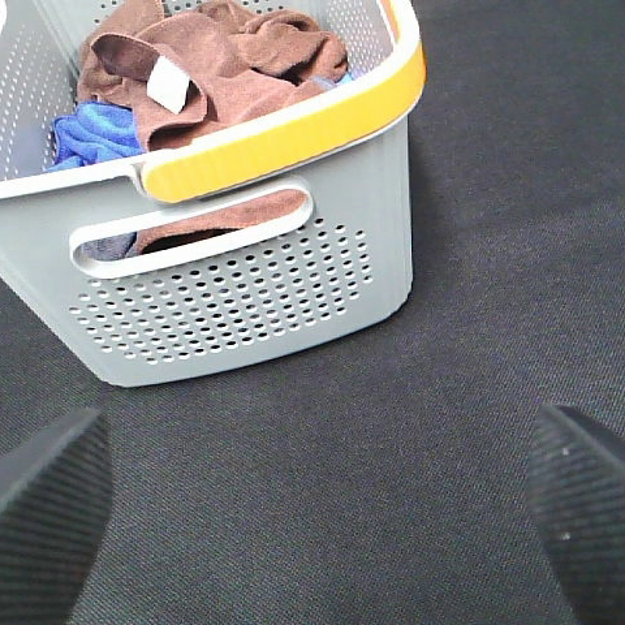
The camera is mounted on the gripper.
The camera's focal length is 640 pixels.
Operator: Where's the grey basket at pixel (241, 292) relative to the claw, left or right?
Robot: Left.
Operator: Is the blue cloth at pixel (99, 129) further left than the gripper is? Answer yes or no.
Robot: Yes.
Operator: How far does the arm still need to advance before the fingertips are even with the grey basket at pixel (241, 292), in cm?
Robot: Roughly 24.2 centimeters.
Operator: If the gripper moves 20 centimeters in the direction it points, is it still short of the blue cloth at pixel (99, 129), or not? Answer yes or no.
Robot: Yes.
